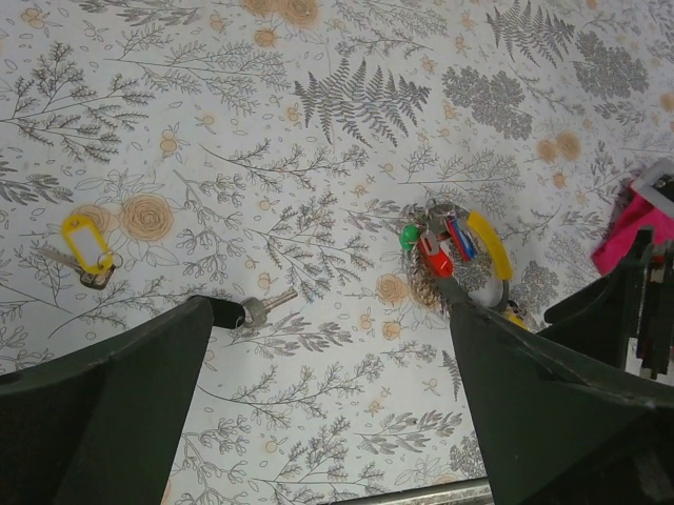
What is the depth value of the yellow tag located at [92, 253]? Round it.
Approx. 31 centimeters.
At what distance from the camera does the yellow strap located at [476, 221] appear? Round it.
Approx. 42 centimeters.
How far away does the magenta cloth sit from the point where this was shot? Round it.
Approx. 49 centimeters.
Tell me how long the yellow tag located at [92, 253] is, end to end. Round it.
Approx. 5 centimeters.
